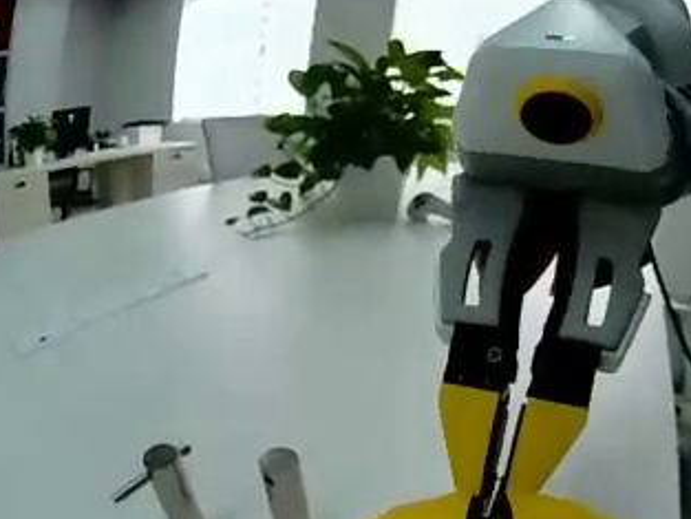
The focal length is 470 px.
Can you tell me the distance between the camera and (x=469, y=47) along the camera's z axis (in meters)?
2.446

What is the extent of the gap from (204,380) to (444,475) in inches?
8.49

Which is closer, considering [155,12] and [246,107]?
[246,107]

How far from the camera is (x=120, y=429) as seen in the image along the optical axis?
12.16 inches

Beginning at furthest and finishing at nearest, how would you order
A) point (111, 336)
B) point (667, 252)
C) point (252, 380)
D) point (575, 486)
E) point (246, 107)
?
point (246, 107), point (667, 252), point (111, 336), point (252, 380), point (575, 486)

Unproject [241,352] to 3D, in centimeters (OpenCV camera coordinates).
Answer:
(-9.9, 8.3, 42.3)

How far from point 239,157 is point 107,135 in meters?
2.808

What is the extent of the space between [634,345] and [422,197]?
571 mm

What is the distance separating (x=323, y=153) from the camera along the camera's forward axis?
2.832 feet

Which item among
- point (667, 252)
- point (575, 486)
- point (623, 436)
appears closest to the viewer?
point (575, 486)

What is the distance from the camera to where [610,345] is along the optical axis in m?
0.133

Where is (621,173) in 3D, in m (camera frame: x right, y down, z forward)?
(0.094, -0.032, 0.139)

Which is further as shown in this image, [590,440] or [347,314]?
[347,314]

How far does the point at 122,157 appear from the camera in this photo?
10.683ft

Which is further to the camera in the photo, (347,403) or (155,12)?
(155,12)

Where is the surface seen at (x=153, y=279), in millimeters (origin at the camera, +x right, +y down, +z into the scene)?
(-267, 23, 604)

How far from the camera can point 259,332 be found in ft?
1.519

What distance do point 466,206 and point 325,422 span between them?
213 mm

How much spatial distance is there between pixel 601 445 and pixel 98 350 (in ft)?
1.512

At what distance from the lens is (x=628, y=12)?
0.393ft

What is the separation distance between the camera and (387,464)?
279 mm

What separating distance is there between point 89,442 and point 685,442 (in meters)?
0.449

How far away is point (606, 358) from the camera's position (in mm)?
137
